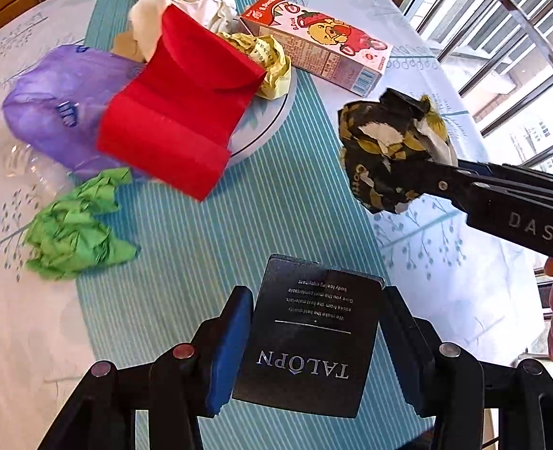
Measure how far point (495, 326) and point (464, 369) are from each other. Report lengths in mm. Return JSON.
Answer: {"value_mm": 221}
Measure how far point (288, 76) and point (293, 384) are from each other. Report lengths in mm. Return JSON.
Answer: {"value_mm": 216}
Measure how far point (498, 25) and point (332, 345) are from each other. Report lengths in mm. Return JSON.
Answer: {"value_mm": 1648}
